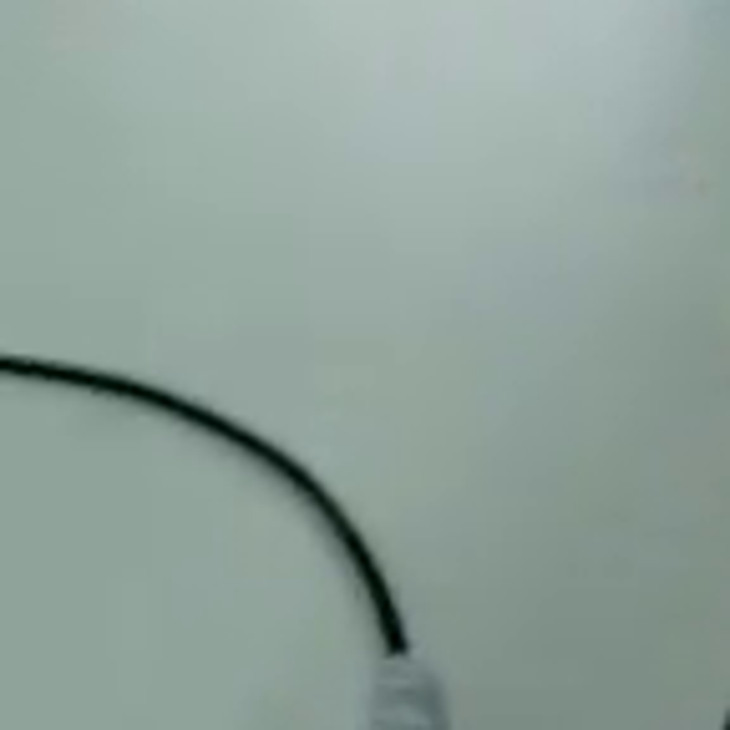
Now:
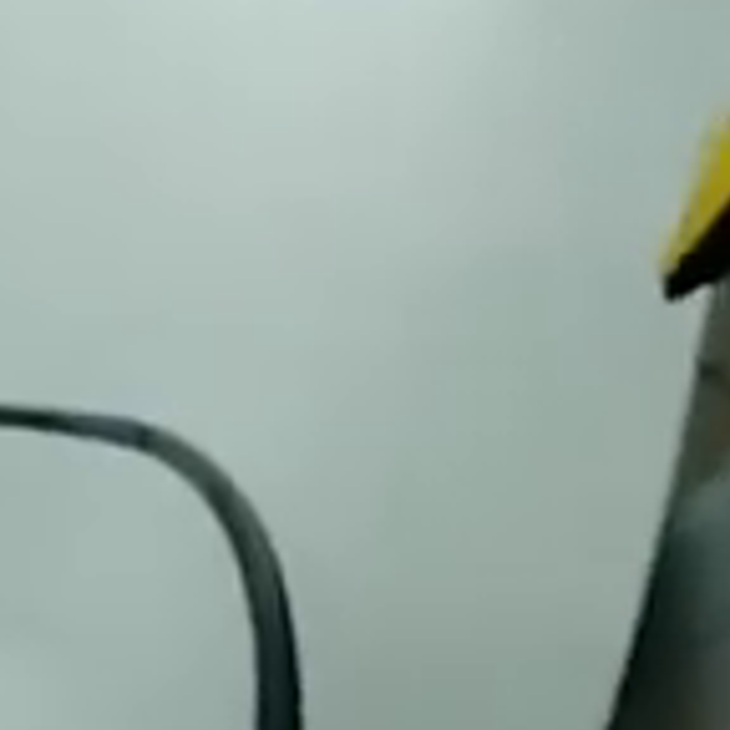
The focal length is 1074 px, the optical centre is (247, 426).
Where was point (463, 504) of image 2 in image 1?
[545, 641]
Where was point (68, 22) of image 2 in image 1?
[201, 108]
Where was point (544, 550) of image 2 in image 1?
[623, 694]
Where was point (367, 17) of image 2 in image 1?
[501, 122]
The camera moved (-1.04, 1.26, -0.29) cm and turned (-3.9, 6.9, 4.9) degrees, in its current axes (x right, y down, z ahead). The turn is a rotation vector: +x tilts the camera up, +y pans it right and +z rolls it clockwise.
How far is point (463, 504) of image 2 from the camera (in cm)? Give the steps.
In image 1: (545, 641)
Lens distortion: too large to triangulate
Depth by eye: about 32.1 cm
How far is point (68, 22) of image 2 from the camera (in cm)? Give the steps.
In image 1: (201, 108)
Lens distortion: too large to triangulate
Depth by eye: about 50.8 cm
